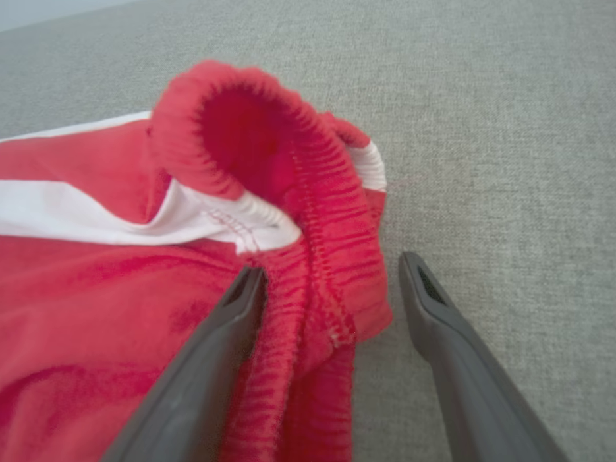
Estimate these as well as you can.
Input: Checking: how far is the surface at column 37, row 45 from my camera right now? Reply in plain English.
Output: Approximately 0.191 m.
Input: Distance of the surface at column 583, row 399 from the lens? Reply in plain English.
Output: 0.067 m, roughly.
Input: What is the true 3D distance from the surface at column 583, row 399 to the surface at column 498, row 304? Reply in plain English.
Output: I get 0.028 m.
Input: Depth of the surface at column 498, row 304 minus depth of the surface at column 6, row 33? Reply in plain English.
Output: Around -0.131 m, I think.
